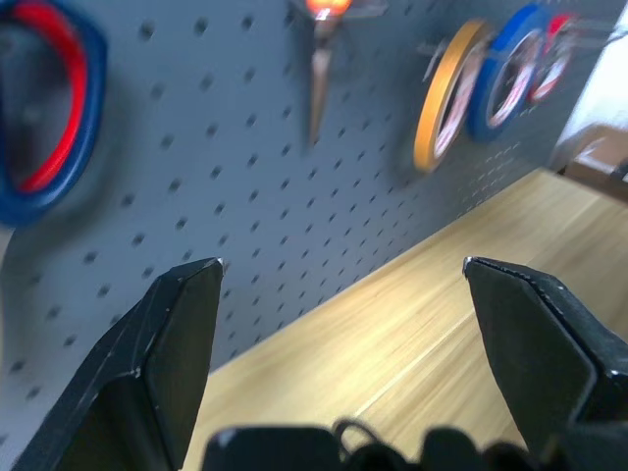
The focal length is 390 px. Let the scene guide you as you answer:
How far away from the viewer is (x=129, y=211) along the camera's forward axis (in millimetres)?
193

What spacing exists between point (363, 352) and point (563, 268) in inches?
10.62

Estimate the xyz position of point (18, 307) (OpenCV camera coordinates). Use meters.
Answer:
(-0.139, 0.033, 0.182)

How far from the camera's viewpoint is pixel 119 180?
0.594ft

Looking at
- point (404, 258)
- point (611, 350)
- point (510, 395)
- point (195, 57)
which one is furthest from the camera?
point (404, 258)

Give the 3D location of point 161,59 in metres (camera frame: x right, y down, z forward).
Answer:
(-0.065, -0.077, 0.167)

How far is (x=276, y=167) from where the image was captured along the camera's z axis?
0.245 metres

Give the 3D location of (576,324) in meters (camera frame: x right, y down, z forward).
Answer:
(0.047, 0.015, 0.069)

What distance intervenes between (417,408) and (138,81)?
0.965ft

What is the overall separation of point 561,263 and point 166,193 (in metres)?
0.444

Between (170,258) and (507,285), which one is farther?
(170,258)

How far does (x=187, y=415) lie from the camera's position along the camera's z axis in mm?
77

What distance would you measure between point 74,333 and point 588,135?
126.2 centimetres

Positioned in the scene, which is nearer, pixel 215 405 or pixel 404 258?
pixel 215 405

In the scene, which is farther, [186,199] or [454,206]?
[454,206]

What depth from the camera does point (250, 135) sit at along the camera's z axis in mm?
219

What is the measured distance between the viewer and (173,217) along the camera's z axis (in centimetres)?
21.3

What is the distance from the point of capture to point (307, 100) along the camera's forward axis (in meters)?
0.232

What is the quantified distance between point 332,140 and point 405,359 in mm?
200

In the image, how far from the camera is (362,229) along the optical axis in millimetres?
353

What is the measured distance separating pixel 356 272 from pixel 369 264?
0.059ft

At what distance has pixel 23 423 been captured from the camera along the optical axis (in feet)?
0.726

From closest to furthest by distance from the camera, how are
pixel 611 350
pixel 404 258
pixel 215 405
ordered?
pixel 611 350
pixel 215 405
pixel 404 258
